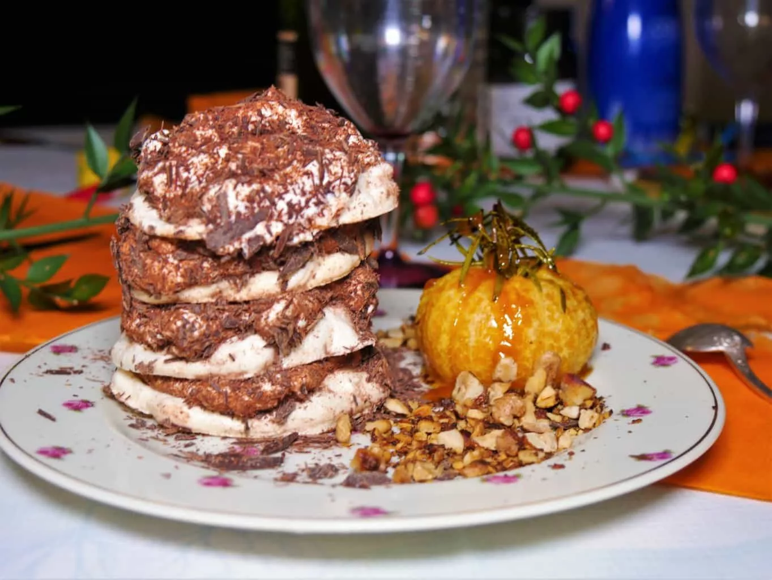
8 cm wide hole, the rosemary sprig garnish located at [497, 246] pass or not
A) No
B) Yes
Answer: B)
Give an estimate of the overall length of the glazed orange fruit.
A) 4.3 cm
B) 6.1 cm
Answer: B)
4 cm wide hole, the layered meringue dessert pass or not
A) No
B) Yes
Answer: A)
